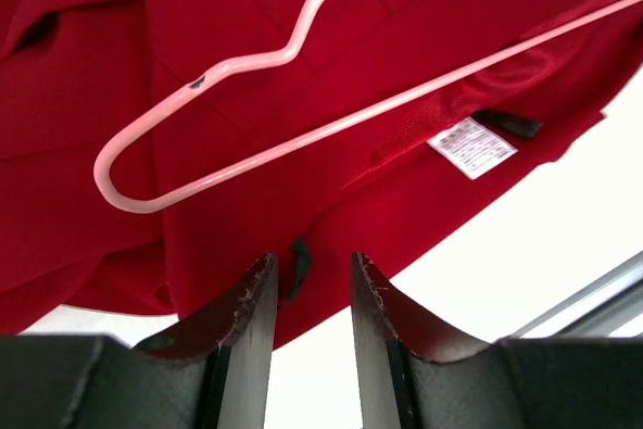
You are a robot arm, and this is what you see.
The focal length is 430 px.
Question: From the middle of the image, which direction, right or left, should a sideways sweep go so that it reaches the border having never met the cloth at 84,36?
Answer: right

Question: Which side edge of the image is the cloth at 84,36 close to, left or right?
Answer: left

